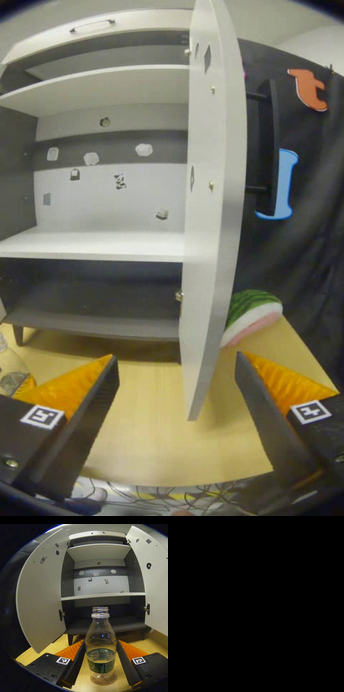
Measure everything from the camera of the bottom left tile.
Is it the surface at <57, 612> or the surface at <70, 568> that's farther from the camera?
the surface at <70, 568>

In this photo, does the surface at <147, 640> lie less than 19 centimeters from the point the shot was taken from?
No.

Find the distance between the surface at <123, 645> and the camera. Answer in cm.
Close to 10.6 centimeters.

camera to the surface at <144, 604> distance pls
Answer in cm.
It's about 31.3 centimeters away.

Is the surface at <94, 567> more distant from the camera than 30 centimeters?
Yes.

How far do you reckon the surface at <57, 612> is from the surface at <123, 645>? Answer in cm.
31.4 centimeters or so.

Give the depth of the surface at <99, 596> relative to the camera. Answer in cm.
About 32.7 centimeters from the camera.

